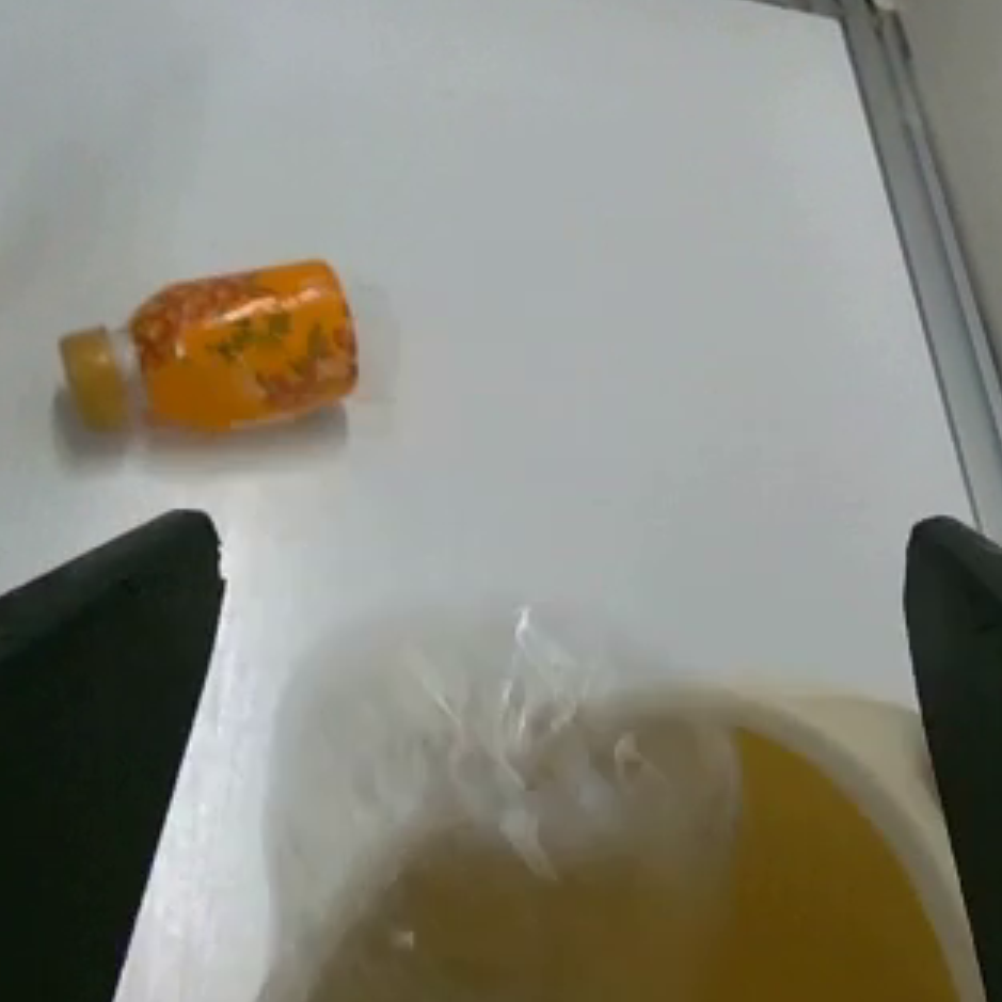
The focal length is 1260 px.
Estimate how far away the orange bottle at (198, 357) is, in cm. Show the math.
Real size ≈ 11.6 cm
Edge pixels: (69, 381), (353, 330)
Size in the image = sqrt((353 - 69)^2 + (381 - 330)^2) = 289 px
Depth = focal length * real size / size in the image = 1260 * 11.6 / 289 = 50.6 cm
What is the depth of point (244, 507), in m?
0.538
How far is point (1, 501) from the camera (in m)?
0.506
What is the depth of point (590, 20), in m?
0.806
